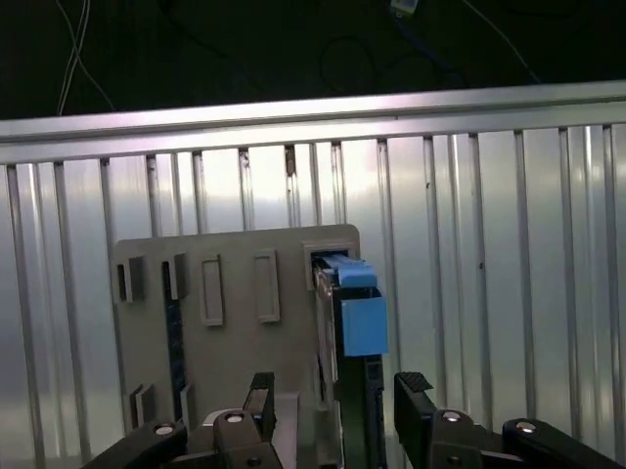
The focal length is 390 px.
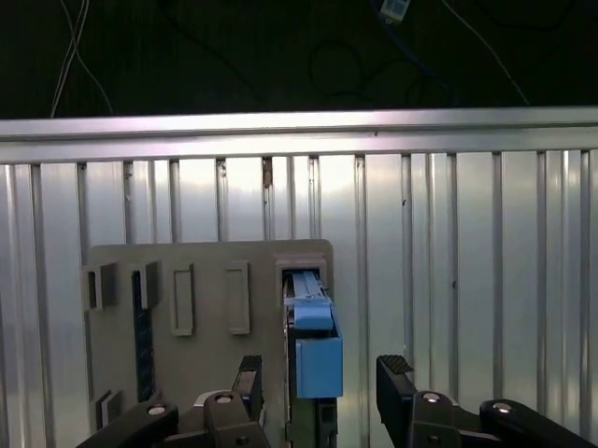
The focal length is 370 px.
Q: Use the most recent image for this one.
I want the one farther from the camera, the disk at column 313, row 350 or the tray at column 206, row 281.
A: The tray.
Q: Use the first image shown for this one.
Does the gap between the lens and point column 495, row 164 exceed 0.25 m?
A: yes
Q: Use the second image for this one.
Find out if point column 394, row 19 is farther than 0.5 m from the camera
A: yes
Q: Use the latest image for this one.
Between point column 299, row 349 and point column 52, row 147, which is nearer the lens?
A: The closer one is point column 299, row 349.
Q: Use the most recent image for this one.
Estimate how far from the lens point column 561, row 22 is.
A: Maybe 1.131 m.
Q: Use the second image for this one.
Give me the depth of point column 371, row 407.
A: The camera is 0.321 m from point column 371, row 407.
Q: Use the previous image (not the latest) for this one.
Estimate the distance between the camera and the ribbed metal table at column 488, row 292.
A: Estimated at 0.335 m.
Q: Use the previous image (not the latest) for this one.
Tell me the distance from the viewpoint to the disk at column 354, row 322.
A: Depth: 0.175 m.
